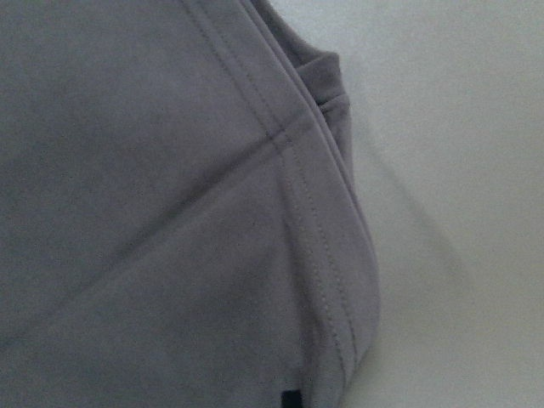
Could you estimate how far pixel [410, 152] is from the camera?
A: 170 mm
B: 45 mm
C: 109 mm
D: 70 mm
A
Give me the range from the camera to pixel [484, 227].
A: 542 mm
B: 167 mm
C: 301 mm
B
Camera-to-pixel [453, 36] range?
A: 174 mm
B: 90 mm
A
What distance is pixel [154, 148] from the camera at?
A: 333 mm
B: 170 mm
B
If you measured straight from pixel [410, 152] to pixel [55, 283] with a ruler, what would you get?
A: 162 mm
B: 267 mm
A
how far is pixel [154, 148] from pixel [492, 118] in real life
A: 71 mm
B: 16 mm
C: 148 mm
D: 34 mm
C
